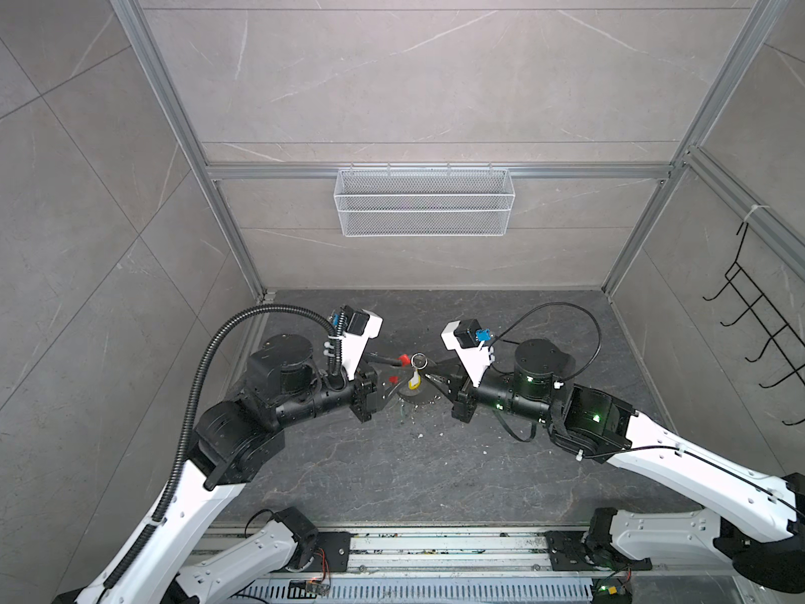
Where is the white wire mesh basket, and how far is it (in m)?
(475, 206), 0.900 m
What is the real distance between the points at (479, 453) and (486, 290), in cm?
54.9
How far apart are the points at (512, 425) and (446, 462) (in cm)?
19.6
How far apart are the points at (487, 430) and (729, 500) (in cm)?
55.0
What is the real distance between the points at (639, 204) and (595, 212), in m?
0.115
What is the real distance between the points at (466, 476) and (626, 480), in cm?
36.9
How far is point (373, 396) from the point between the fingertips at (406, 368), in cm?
8.7
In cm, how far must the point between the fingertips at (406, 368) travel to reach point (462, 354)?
10.5
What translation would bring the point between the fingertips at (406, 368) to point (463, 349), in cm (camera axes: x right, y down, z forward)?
8.0, -3.5, -6.7
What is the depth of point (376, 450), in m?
0.891
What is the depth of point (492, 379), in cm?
52.2
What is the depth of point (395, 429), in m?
0.926
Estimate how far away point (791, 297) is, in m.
0.678
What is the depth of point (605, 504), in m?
0.821
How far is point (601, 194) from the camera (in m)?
1.004
